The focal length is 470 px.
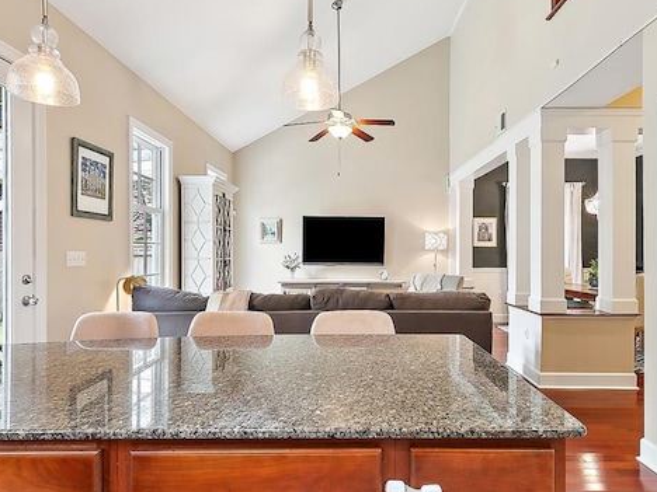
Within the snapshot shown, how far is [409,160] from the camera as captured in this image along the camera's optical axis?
7705 mm

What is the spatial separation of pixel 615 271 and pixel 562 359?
908 mm

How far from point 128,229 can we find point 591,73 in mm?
3918

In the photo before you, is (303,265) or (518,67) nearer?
(518,67)

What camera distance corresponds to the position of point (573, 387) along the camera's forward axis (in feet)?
12.9

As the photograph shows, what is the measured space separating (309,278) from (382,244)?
1.33 meters

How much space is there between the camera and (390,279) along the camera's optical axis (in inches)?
299

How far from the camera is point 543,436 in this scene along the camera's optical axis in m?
0.98

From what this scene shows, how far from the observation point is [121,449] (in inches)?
40.6

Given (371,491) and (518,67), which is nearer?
(371,491)

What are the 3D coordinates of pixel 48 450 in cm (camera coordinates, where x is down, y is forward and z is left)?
(43, 103, 59)

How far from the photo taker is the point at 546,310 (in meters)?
3.96

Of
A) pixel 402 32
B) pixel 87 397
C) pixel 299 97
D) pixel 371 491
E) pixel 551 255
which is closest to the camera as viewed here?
pixel 371 491

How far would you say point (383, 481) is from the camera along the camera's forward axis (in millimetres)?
1015

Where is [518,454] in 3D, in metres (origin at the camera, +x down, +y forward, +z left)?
(0.45, 1.00, -0.41)

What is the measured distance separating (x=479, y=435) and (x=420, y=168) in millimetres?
7039

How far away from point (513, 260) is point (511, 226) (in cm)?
35

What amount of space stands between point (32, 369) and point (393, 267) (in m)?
6.52

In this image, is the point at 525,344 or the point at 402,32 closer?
the point at 525,344

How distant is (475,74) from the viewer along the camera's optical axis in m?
5.95

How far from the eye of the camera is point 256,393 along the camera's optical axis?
123 centimetres

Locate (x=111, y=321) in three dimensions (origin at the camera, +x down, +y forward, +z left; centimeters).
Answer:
(35, 224, 100)

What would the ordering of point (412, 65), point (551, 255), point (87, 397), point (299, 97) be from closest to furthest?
point (87, 397), point (299, 97), point (551, 255), point (412, 65)
